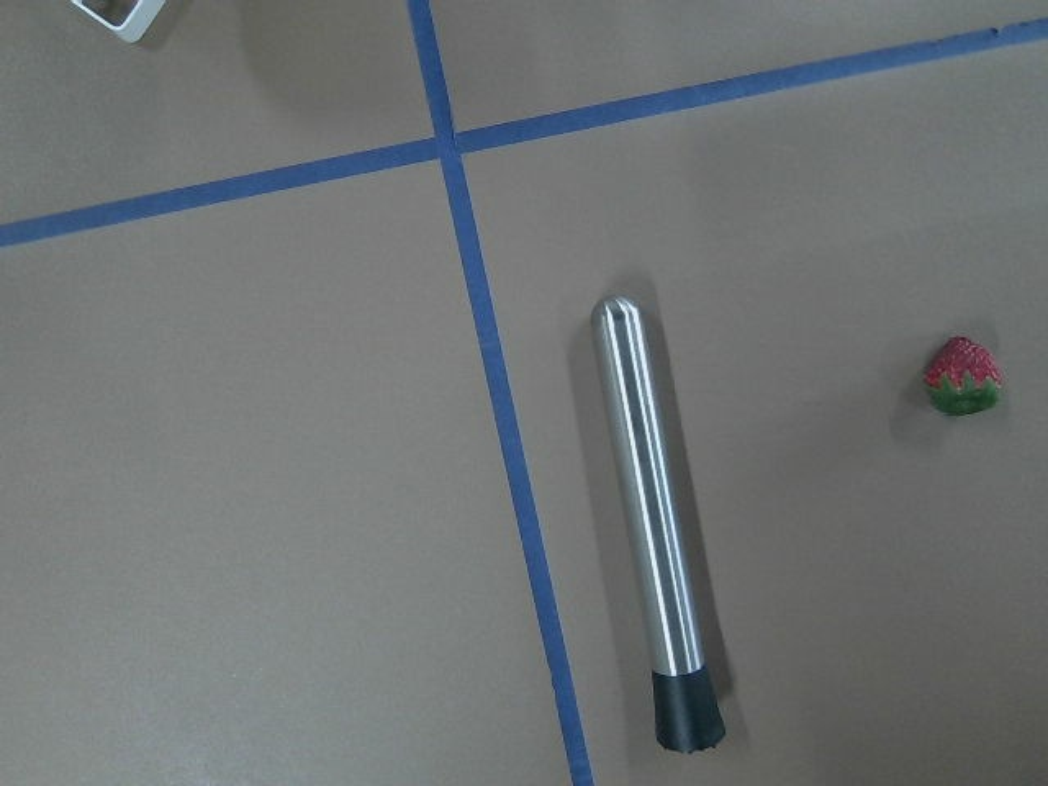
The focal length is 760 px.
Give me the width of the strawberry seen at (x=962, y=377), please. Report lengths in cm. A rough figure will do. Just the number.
3
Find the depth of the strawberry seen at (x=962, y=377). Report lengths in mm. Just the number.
342
